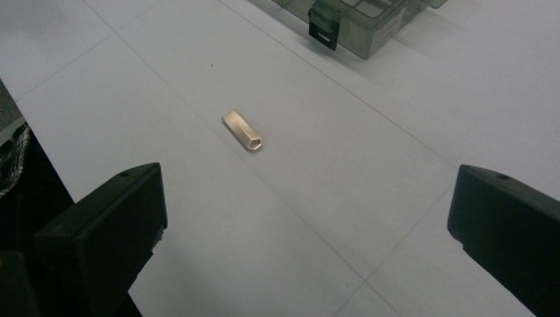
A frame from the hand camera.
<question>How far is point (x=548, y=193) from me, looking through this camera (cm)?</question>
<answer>16.9 centimeters.</answer>
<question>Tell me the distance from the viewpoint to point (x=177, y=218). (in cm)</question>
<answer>19.2 centimeters.</answer>
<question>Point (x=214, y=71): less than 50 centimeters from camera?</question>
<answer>Yes.</answer>
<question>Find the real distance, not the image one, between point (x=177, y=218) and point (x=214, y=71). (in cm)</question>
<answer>12.2 centimeters.</answer>
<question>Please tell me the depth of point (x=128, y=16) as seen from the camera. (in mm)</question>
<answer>280 millimeters.</answer>
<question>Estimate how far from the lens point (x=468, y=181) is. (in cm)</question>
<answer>8.4 centimeters.</answer>
